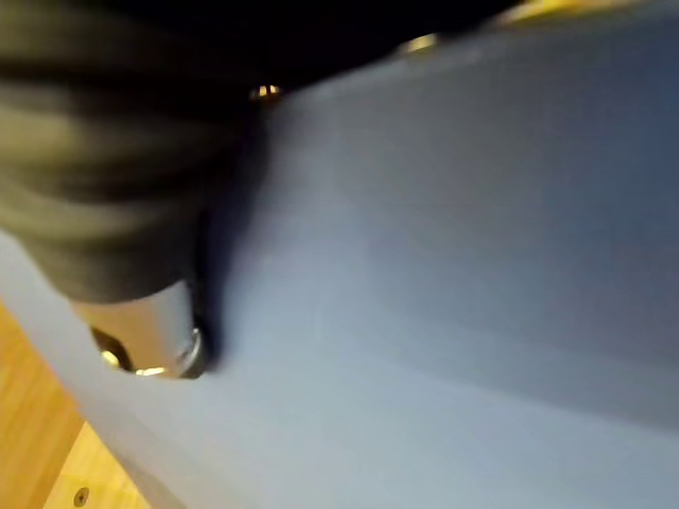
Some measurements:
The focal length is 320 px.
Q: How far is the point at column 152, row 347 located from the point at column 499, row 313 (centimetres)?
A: Roughly 8.9 cm in a straight line.
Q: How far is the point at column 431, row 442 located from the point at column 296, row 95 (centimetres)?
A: Roughly 10.3 cm in a straight line.
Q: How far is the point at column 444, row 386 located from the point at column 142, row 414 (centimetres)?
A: Roughly 18.8 cm in a straight line.
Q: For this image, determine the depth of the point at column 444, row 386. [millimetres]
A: Around 72 mm.
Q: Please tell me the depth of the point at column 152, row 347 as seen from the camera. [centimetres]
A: It's about 9.1 cm away.
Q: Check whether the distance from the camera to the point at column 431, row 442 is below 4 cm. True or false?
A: False.
